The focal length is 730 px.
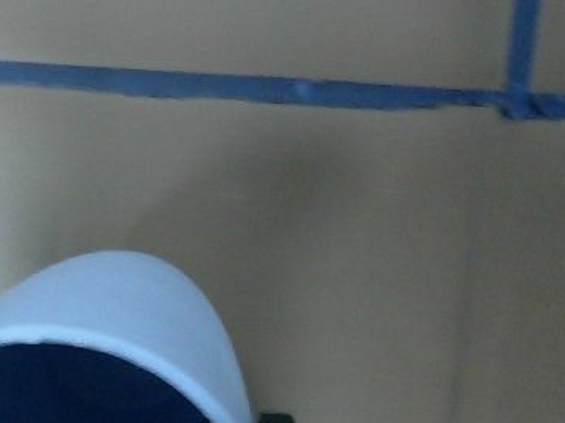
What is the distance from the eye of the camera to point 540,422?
28.8cm

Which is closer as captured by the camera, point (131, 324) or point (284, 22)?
point (131, 324)

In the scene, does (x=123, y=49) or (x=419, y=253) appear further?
(x=419, y=253)

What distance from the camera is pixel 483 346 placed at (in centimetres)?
28.3

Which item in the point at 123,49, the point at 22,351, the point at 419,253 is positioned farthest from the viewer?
the point at 419,253

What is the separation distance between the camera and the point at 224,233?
26.7 centimetres

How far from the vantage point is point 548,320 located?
28.5 centimetres

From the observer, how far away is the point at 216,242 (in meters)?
0.27

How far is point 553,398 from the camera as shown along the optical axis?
0.29 m

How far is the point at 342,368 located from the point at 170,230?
0.269 feet

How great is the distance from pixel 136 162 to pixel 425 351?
0.421 feet

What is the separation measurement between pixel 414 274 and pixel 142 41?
131 mm

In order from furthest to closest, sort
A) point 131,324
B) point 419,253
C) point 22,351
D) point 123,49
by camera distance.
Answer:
point 419,253
point 123,49
point 22,351
point 131,324

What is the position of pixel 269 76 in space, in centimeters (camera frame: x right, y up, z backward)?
(-0.5, 4.9, -26.3)

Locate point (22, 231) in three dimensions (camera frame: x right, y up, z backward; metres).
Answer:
(-0.095, -0.008, -0.258)

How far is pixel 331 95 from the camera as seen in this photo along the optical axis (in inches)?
10.50

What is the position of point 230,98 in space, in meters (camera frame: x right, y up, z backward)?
(-0.019, 0.041, -0.263)

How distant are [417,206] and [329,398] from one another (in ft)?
0.26

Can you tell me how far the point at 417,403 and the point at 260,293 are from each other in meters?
0.07

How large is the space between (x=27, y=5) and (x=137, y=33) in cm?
4.1

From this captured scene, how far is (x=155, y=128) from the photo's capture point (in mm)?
260

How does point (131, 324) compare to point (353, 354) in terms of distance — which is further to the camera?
point (353, 354)

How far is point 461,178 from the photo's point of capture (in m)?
0.28
